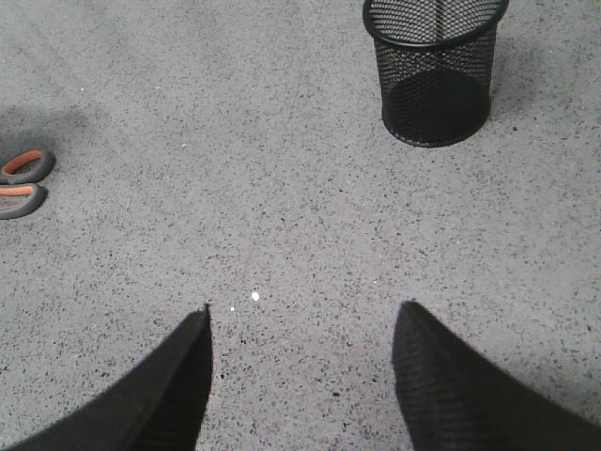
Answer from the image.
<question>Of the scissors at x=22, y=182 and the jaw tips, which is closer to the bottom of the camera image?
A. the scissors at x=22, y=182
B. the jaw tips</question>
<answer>B. the jaw tips</answer>
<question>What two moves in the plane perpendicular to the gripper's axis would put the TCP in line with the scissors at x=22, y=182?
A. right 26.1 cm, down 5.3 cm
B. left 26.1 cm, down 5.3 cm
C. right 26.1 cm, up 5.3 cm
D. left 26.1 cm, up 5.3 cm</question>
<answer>B. left 26.1 cm, down 5.3 cm</answer>
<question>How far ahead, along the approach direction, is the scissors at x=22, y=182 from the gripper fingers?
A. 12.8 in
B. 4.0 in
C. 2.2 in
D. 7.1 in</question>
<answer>A. 12.8 in</answer>
